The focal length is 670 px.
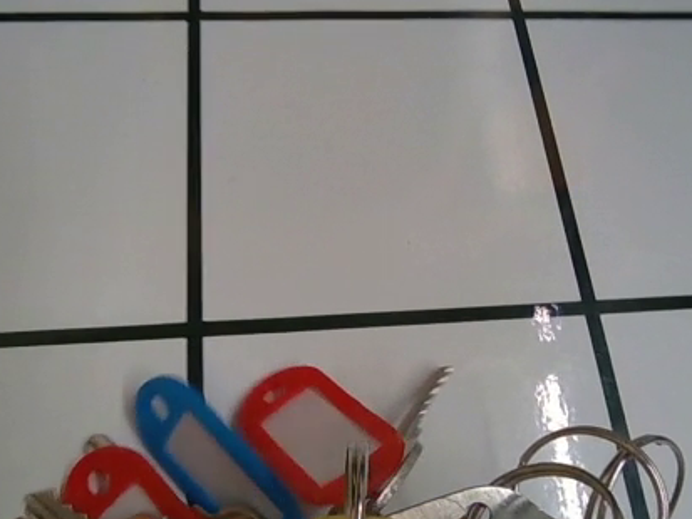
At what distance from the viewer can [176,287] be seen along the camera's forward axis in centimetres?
16.3

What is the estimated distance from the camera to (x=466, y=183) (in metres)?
0.185

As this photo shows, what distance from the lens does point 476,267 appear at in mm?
173

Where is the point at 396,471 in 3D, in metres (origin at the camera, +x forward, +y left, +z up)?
(0.147, -0.011, -0.048)

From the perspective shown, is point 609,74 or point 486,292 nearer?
point 486,292

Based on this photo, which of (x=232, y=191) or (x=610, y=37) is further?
(x=610, y=37)

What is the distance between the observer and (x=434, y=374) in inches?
6.26

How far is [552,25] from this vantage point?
0.214 metres

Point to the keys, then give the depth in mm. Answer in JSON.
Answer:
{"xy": [300, 432], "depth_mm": 150}

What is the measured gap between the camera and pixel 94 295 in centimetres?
16.0

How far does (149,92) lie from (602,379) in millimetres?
143

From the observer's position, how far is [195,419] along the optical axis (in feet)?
0.487

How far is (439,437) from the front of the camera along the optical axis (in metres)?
0.152

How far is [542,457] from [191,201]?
108 millimetres

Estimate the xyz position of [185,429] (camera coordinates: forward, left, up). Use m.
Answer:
(0.147, 0.036, -0.038)

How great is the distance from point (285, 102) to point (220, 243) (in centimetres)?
4.8

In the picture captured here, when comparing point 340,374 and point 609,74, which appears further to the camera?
point 609,74

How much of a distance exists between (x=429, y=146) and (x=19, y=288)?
0.372ft
